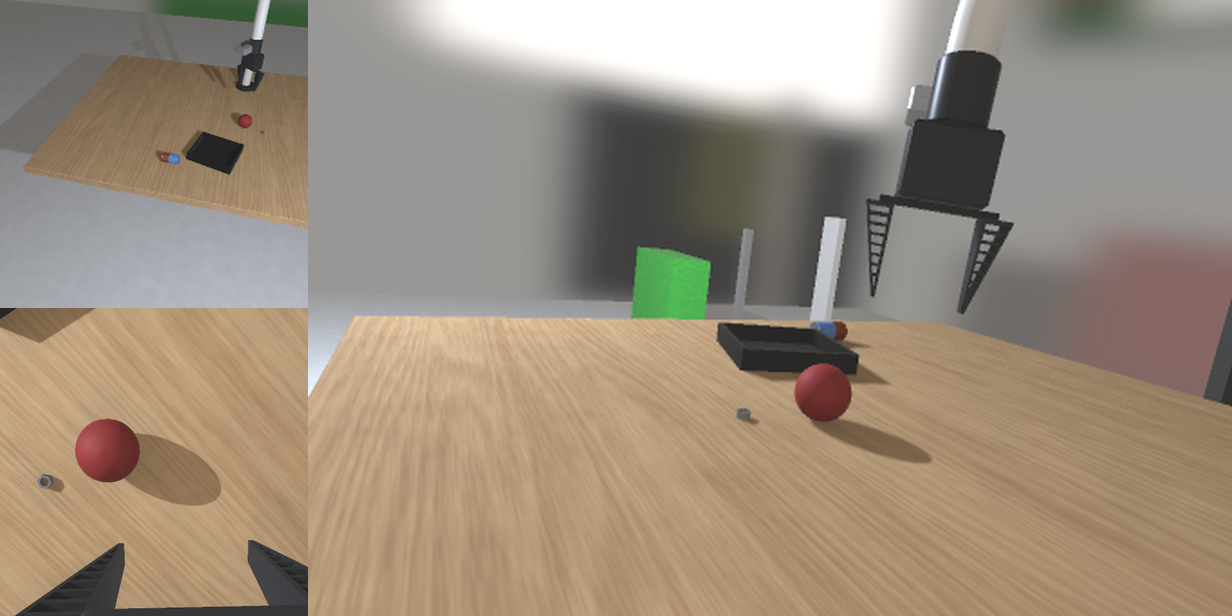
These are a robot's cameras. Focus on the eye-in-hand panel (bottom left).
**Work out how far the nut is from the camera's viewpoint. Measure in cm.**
Around 30.5 cm.

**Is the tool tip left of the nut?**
No.

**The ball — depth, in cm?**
Around 24.3 cm.

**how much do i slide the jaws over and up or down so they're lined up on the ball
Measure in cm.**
Left by 5.9 cm, up by 5.1 cm.

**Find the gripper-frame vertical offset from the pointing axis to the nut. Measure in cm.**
Up by 1.3 cm.

